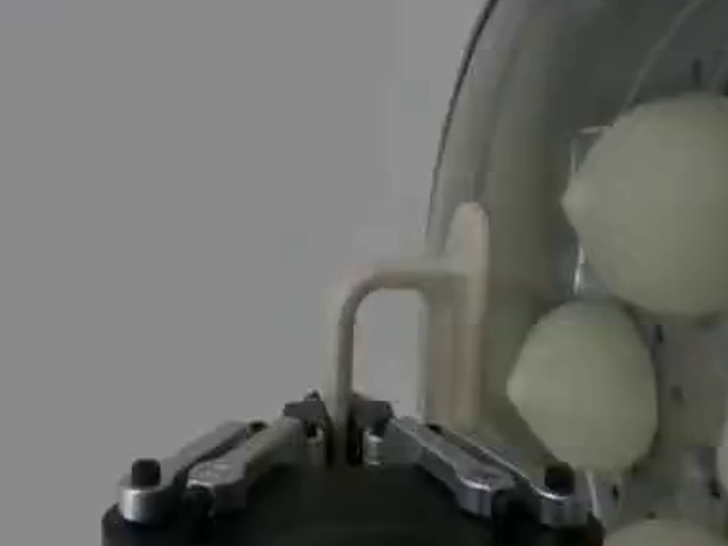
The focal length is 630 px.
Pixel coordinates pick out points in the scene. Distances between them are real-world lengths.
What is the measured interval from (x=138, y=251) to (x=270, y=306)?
0.117m

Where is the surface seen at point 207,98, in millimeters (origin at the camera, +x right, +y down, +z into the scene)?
(-126, -140, 491)

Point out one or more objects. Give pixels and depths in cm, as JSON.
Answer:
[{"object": "baozi", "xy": [675, 205], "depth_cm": 20.2}]

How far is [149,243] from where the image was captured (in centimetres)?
50.0

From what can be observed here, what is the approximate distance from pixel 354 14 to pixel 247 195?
0.554ft

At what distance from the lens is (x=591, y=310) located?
0.292 meters

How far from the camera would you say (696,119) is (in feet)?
0.675

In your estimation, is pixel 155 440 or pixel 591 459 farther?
pixel 155 440

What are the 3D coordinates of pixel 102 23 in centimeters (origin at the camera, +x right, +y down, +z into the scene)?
(-20.7, -19.7, 47.2)

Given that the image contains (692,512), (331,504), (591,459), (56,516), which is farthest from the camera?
(56,516)

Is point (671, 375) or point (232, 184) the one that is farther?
point (232, 184)

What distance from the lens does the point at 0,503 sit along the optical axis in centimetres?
50.4

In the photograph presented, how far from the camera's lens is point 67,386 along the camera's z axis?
502mm

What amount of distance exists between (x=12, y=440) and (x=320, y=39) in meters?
0.415

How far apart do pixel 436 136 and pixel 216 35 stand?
19.5cm

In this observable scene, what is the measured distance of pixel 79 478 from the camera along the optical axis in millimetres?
513

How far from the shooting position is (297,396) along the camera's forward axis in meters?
0.535

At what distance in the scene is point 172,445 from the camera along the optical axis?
1.715 ft
